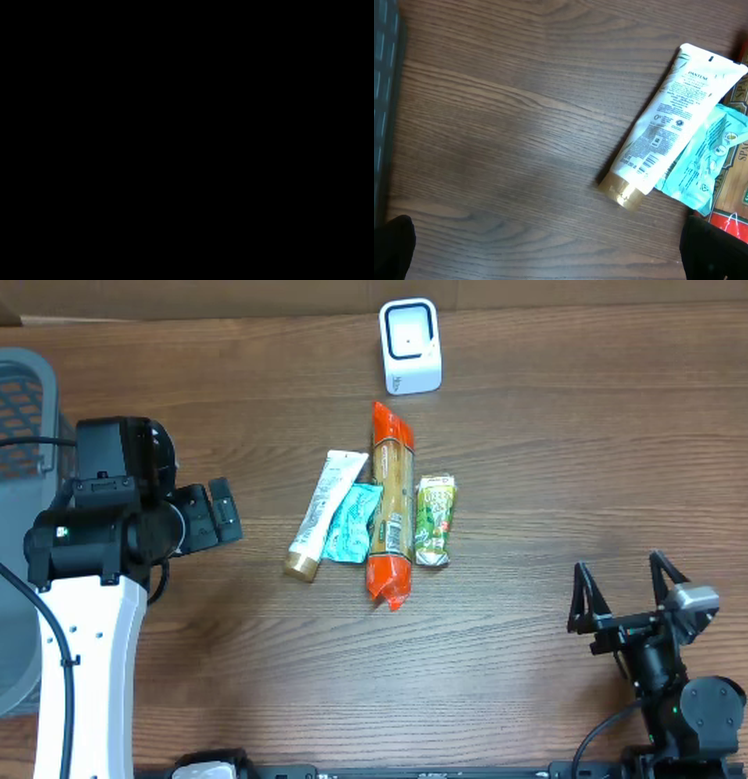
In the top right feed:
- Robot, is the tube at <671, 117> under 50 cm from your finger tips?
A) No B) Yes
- B) Yes
